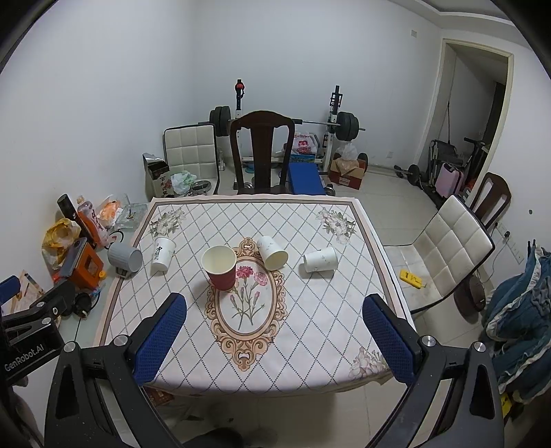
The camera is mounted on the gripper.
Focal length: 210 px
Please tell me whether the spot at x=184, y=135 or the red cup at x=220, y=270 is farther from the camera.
spot at x=184, y=135

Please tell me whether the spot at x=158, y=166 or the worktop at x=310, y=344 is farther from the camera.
spot at x=158, y=166

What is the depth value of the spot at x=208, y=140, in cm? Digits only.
135.5

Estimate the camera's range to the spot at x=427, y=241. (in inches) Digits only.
38.3

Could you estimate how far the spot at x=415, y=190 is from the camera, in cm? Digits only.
244.3

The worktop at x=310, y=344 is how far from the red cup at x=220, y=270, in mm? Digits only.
283

